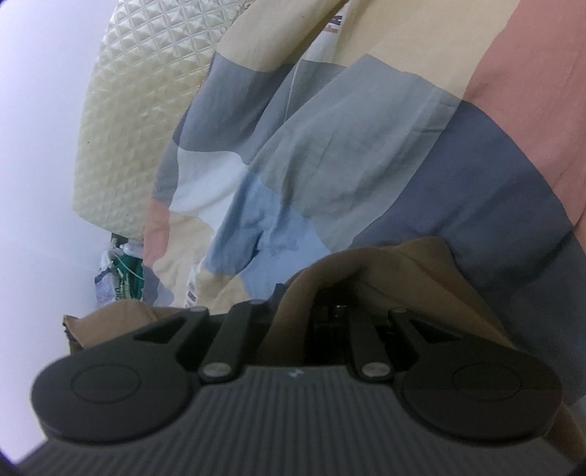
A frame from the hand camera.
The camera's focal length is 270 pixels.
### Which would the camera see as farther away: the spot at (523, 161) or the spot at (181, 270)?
The spot at (181, 270)

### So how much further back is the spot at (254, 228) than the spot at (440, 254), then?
0.205 m

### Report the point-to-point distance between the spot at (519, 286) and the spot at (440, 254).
0.046 m

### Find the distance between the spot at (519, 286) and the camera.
0.098 m

